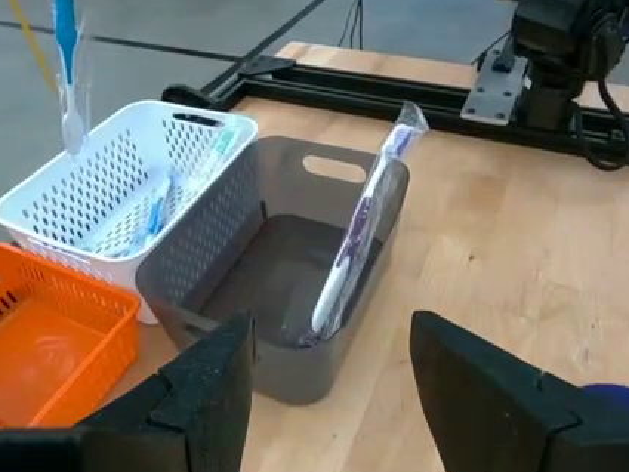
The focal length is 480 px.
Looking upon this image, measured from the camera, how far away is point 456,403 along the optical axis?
0.084 m

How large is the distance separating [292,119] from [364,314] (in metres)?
0.304

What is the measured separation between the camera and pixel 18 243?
349 mm

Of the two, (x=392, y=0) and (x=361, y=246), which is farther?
(x=392, y=0)

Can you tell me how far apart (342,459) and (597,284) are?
0.246 m

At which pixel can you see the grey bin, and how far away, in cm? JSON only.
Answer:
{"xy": [268, 293], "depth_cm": 39.0}

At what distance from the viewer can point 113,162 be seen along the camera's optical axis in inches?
17.58

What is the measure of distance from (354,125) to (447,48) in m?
2.249

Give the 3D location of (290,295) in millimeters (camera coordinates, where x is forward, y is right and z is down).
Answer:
(388, -20, 48)

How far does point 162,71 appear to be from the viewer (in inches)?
101.45

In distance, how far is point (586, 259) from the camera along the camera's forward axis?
0.408 m

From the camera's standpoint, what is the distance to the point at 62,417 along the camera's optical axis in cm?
28.1

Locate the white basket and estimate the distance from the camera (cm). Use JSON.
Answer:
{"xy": [128, 196], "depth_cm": 47.1}

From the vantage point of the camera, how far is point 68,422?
289mm

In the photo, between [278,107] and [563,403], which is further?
[278,107]

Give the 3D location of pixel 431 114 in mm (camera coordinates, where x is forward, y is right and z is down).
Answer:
(552, 131, -137)

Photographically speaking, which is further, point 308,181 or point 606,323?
point 308,181

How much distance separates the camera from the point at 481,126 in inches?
21.04

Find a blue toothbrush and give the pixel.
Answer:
(68, 48)

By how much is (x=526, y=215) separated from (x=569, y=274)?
0.243ft
